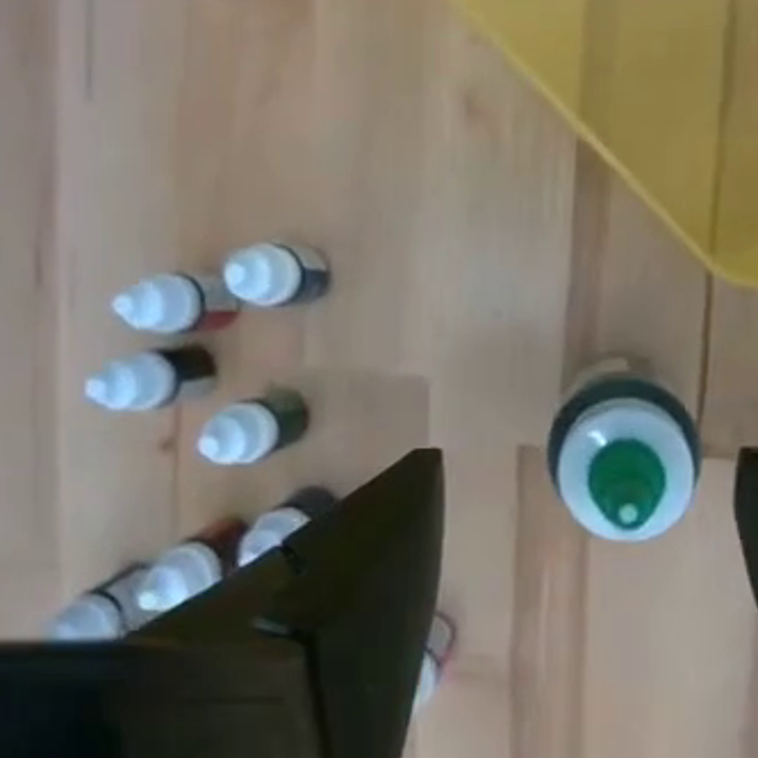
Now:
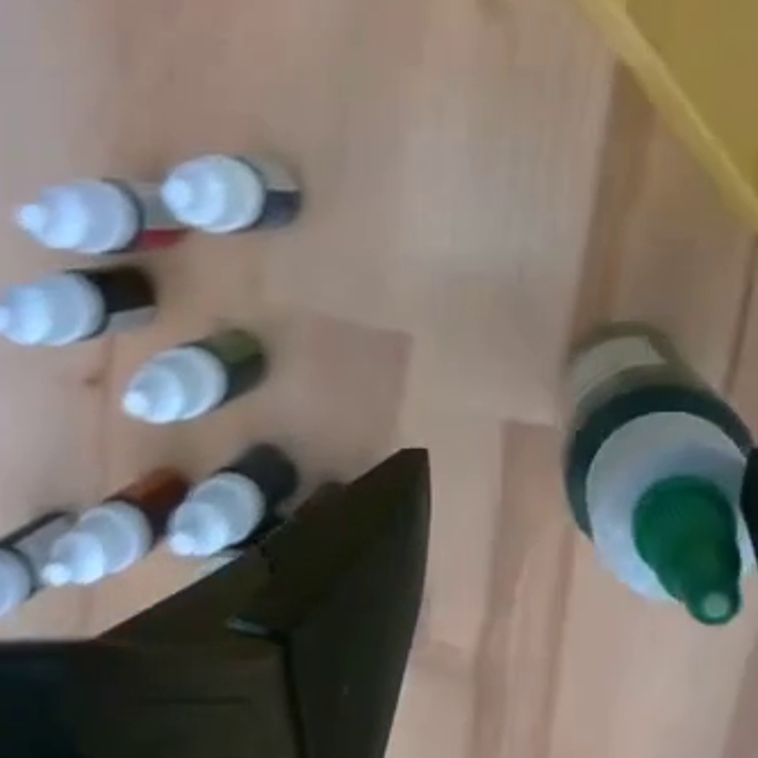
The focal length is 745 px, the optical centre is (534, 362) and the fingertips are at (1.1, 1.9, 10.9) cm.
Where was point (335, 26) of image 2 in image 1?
[349, 136]
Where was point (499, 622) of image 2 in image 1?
[527, 632]
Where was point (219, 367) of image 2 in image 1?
[271, 417]
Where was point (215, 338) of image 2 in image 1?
[266, 394]
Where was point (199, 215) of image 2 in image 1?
[251, 291]
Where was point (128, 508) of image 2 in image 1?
[202, 547]
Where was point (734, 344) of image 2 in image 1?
[702, 359]
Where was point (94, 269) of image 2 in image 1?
[168, 347]
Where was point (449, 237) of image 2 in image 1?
[454, 296]
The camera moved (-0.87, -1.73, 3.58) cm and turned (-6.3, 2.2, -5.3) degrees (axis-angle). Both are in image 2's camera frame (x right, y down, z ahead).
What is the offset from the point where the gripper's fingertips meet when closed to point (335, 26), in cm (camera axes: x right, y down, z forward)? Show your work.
In image 1: (349, 136)
Lens distortion: small
Without the rotation = (349, 136) rotated by (6.3, -2.2, 5.3) degrees = (337, 22)
Shift in y = 22 - 26 = -4 px, too small to triangulate
Depth by eye ≈ 19.3 cm
Right of the camera = (x - centre x) * depth / focal length = (335 - 534) * 19.3 / 745 = -5.2 cm
Down from the camera = (y - centre y) * depth / focal length = (26 - 362) * 19.3 / 745 = -8.7 cm
Offset = (right, down, depth) - fingertips = (-5.2, -8.7, 19.3) - (1.1, 1.9, 10.9) = (-6.3, -10.6, 8.4) cm
Between the fingers? no
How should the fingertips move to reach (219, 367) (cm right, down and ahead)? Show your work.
In image 1: (271, 417)
Lens distortion: small
Without the rotation = (271, 417) rotated by (6.3, -2.2, 5.3) degrees = (238, 309)
Shift in y = 309 - 367 = -58 px
Pixels from centre = 309 - 362 = -53 px
Depth = (focal length * move down - pixels from centre * move ahead) / shift = (745 * (-1.73) - (-53) * 3.58) / (-58) = (-1288.85 - (-189.74)) / (-58) = -1099.11 / (-58) = 19.0 cm
Right of the camera = (x - centre x) * depth / focal length = (219 - 534) * 19.0 / 745 = -8.0 cm
Down from the camera = (y - centre y) * depth / focal length = (367 - 362) * 19.0 / 745 = 0.1 cm
Offset = (right, down, depth) - fingertips = (-8.0, 0.1, 19.0) - (1.1, 1.9, 10.9) = (-9.1, -1.8, 8.1) cm
Between the fingers? no
